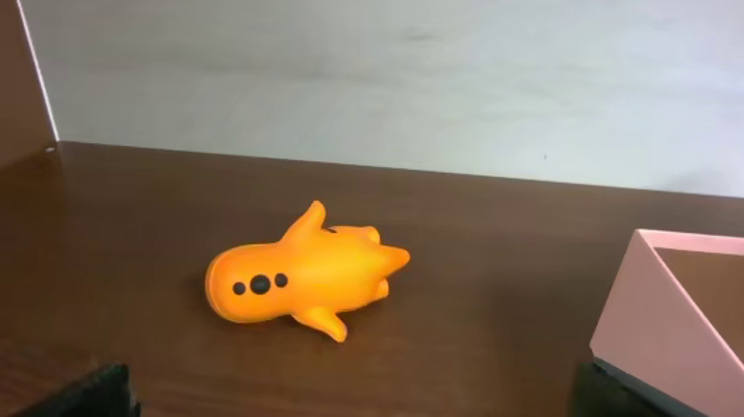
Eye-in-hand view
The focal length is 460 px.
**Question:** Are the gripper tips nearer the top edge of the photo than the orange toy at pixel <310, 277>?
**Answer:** No.

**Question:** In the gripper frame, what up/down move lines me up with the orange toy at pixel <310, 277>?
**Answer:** You'd move 10.4cm down.

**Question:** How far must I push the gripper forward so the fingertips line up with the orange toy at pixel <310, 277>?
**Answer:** 20.2cm along the approach axis.

